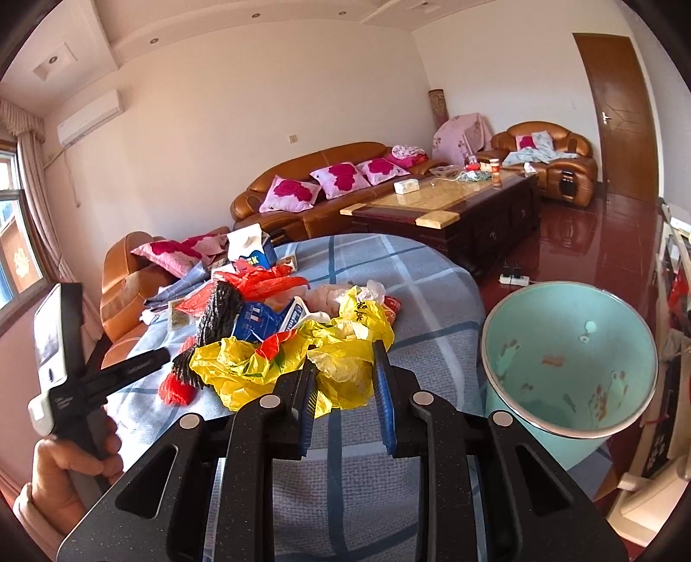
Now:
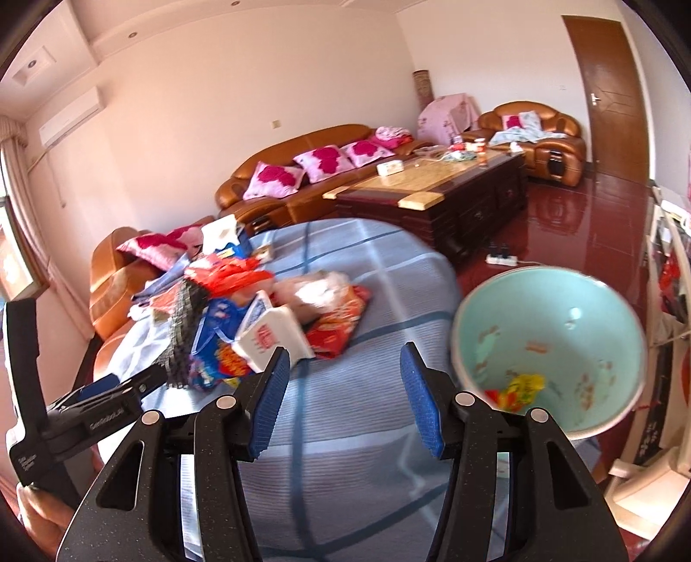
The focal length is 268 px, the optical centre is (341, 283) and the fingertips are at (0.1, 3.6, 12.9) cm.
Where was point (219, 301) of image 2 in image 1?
[252, 305]
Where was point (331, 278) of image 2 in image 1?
[370, 286]
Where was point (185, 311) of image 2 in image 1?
[216, 313]
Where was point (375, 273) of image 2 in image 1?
[404, 285]
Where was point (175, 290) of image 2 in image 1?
[205, 293]
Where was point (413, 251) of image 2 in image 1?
[439, 266]
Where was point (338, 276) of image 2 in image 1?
[377, 285]
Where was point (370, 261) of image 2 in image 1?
[398, 274]
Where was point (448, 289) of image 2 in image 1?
[476, 302]
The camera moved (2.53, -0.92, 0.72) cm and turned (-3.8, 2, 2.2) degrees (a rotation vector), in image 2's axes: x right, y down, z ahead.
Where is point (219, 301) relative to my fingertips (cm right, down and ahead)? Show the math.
Match in image 1: (252, 305)
Lens distortion: too large to triangulate
Depth by eye ≈ 24.4 cm
Right of the camera ≈ -12.1 cm
Down from the camera ≈ 1.8 cm
From the fingertips = (right, down, depth) − fingertips = (-12.1, 1.8, 24.4) − (0.1, 3.6, 12.9) = (-12.2, -1.8, 11.5) cm
Would the fingertips close on that exact spot? no
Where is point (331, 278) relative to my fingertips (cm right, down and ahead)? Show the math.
Match in image 1: (370, 286)
Lens distortion: small
Without the rotation = (370, 286) rotated by (3.8, -2, -2.2) degrees = (360, 267)
Parallax in x = 360 − 331 = 29 px
Pixels from centre = 360 − 341 = 19 px
Depth = (focal length × move right − pixels from centre × move ahead) ÷ parallax = (268 × 2.53 − 19 × 0.72) ÷ 29 = (678.04 − 13.68) ÷ 29 = 664.36 ÷ 29 = 22.9 cm
Right of the camera = (x − centre x) × depth ÷ focal length = (331 − 341) × 22.9 ÷ 268 = -0.9 cm
Down from the camera = (y − centre y) × depth ÷ focal length = (278 − 283) × 22.9 ÷ 268 = -0.4 cm
From the fingertips = (right, down, depth) − fingertips = (-0.9, -0.4, 22.9) − (0.1, 3.6, 12.9) = (-1.0, -4.0, 10.0) cm
Would the fingertips close on that exact spot? no
